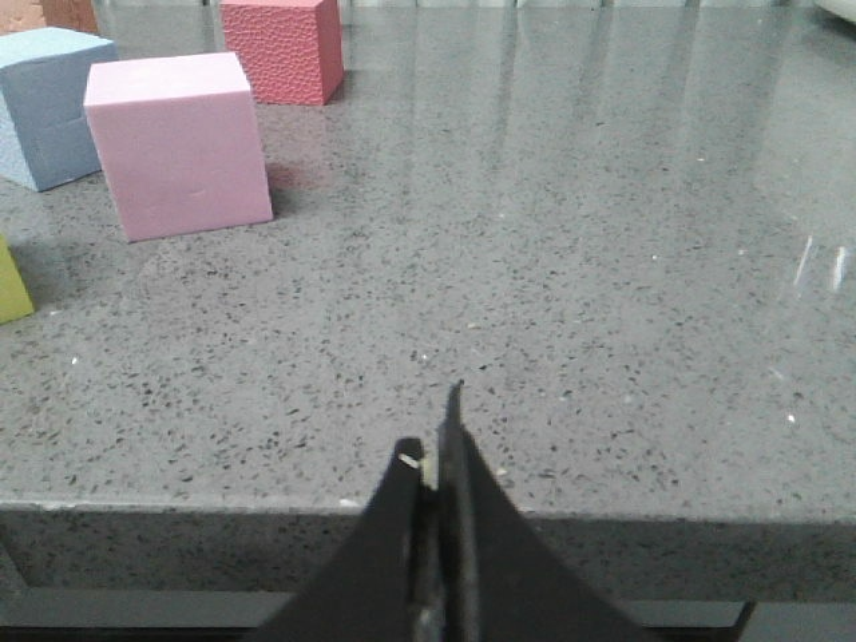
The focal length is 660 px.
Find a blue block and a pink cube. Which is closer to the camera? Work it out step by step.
Blue block: pixel (48, 107), depth ~ 31.7 cm
Pink cube: pixel (181, 142), depth ~ 26.8 cm
Depths: 26.8 < 31.7
Closer: pink cube
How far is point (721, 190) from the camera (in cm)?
32.5
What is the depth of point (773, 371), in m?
0.215
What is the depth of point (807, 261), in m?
0.270
